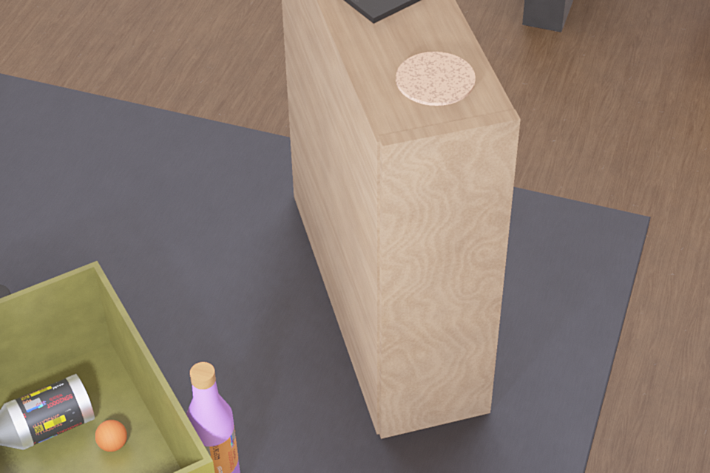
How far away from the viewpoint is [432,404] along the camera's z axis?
1851mm

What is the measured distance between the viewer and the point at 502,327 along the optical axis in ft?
6.596

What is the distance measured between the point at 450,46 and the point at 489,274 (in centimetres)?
29.0

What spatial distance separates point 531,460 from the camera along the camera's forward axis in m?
1.848

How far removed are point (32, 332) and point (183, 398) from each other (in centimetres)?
23.1

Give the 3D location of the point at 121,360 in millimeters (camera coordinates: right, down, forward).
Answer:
(-337, 179, 1961)

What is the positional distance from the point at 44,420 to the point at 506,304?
69.5 centimetres

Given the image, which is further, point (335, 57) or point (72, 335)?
point (72, 335)

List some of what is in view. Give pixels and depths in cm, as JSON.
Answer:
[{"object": "bottle", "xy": [213, 420], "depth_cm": 170.6}, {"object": "coaster", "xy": [435, 78], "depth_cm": 154.8}]

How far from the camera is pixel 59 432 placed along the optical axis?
1857 mm

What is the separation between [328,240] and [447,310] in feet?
0.967

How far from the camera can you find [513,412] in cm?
190.3

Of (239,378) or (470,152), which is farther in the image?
(239,378)

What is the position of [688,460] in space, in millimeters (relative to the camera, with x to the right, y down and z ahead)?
(695, 467, 2824)

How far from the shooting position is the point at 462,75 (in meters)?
1.552

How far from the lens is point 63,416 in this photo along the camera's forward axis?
1.842 metres

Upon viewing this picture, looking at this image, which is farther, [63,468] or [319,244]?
[319,244]

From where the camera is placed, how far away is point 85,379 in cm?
194.9
